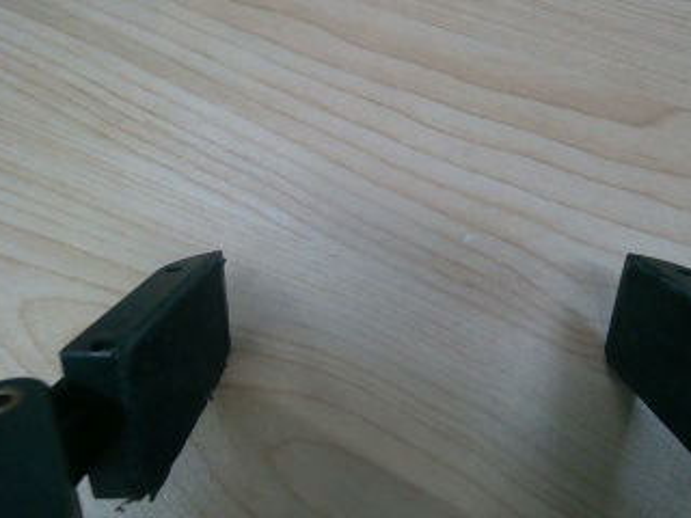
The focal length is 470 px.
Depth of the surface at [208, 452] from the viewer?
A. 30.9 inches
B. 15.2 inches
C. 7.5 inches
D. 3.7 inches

D

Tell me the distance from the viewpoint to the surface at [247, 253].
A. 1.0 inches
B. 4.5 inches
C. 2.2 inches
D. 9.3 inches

B

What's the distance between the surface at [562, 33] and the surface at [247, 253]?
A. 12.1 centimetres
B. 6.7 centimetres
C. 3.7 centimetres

A

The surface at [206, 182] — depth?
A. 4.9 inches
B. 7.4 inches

A

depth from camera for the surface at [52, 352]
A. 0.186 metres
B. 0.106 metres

B

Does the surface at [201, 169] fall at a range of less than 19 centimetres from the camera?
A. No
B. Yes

B

